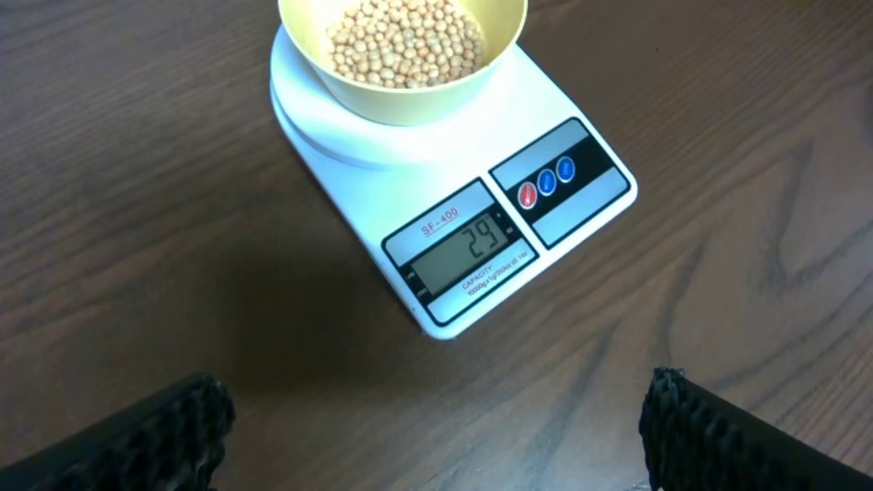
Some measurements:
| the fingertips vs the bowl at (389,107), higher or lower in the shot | lower |
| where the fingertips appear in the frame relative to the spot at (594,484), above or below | above |
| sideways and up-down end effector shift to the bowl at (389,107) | left: 2 centimetres, then up: 4 centimetres |
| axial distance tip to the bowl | 15 centimetres |
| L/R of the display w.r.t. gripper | right |
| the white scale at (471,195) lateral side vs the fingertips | right |
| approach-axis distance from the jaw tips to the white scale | 16 centimetres |
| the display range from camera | 24 centimetres |
